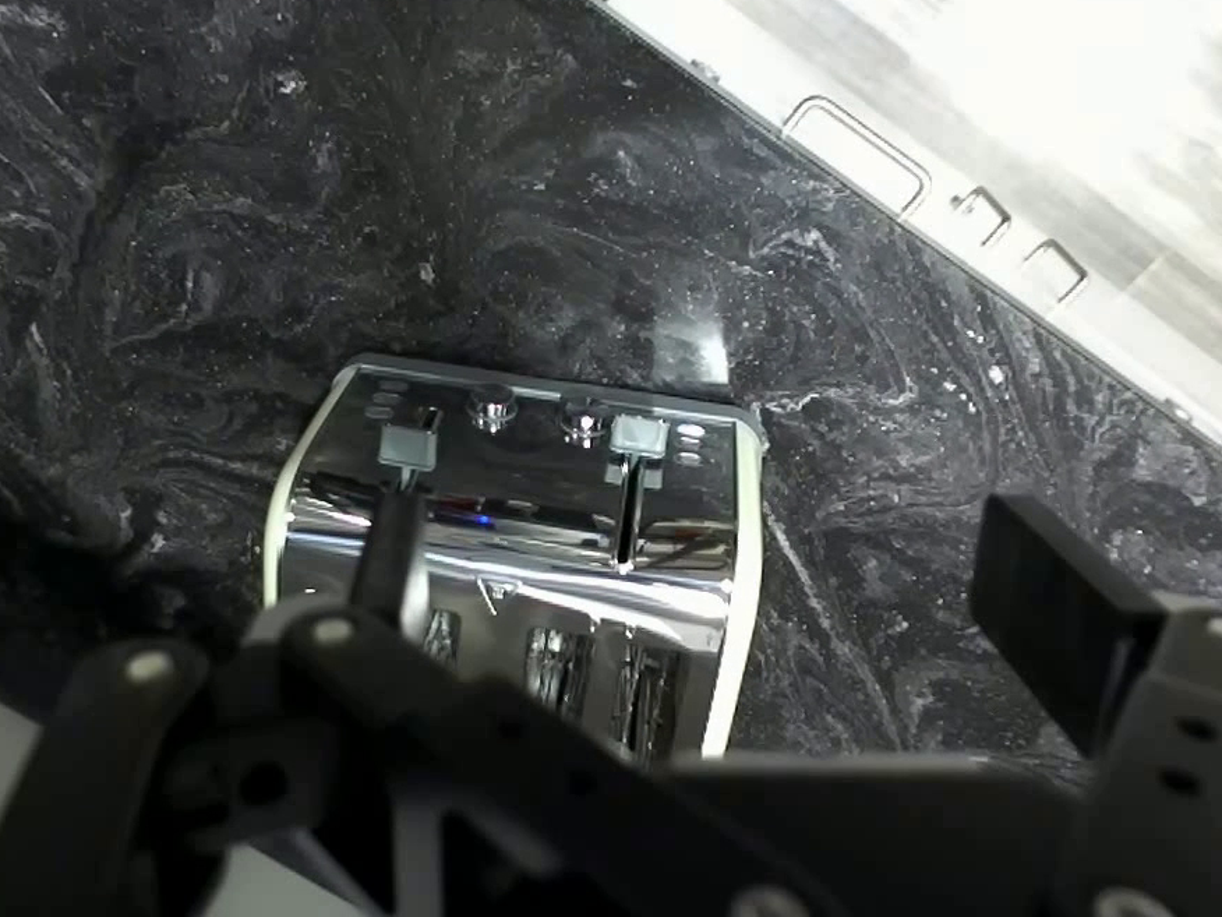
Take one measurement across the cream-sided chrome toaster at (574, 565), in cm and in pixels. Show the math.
Physical size ~ 26.8 cm
Edge pixels: (266, 522), (759, 592)
Size in pixels = sqrt((759 - 266)**2 + (592 - 522)**2) = 498 px
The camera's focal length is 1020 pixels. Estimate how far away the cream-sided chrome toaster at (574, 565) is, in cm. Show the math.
Depth = focal length * physical size / size in pixels = 1020 * 26.8 / 498 = 54.9 cm
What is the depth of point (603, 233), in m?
0.60
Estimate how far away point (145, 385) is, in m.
0.71
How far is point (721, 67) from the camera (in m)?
0.55
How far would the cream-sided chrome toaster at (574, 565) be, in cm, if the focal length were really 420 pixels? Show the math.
Depth = focal length * physical size / size in pixels = 420 * 26.8 / 498 = 22.6 cm
